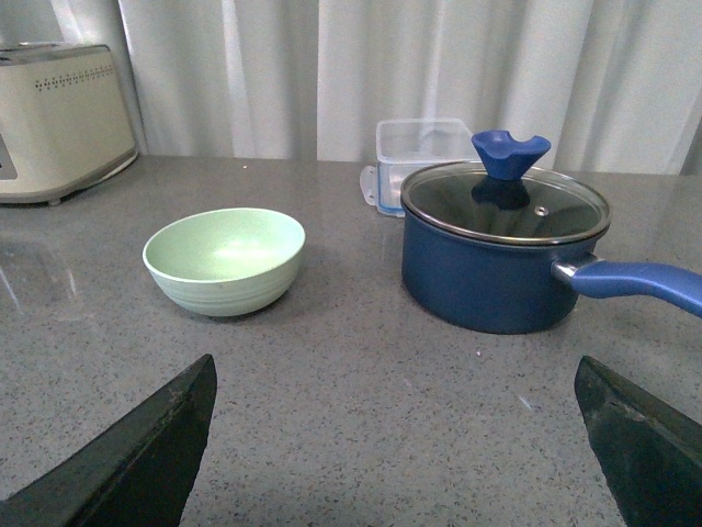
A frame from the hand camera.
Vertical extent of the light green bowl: 0.056 m.
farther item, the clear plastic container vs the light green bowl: The clear plastic container.
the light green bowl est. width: 0.123 m.
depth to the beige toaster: 0.576 m.
